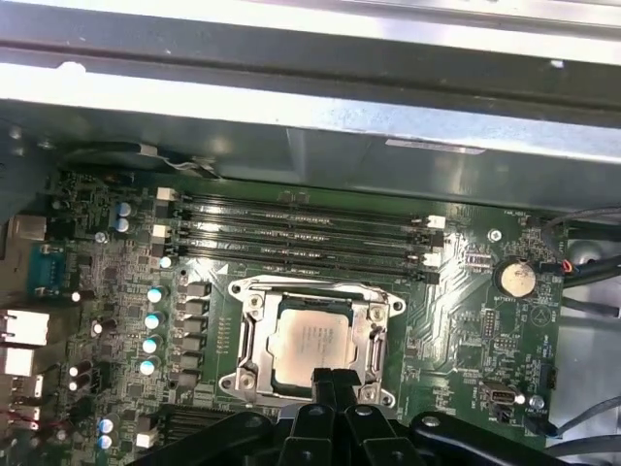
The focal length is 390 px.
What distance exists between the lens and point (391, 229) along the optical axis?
0.223 metres

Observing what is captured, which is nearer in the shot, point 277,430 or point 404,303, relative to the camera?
point 277,430

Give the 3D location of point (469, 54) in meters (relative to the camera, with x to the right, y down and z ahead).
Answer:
(0.031, -0.035, 0.073)

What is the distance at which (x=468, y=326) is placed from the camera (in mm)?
225

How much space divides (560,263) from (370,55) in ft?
0.660

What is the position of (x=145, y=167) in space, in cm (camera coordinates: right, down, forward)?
(-9.4, -4.1, 21.9)

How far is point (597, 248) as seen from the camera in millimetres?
240

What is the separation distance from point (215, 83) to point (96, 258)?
0.191m

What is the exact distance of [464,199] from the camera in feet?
0.696

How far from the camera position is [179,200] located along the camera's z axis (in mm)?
217

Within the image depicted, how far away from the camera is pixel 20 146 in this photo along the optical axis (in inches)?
6.43

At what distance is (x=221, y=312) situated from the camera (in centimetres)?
22.5

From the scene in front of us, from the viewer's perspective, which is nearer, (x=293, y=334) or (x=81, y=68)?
(x=81, y=68)

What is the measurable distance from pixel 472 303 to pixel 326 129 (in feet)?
0.607

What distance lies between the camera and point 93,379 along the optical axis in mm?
218

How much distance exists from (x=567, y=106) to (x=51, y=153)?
0.665 feet
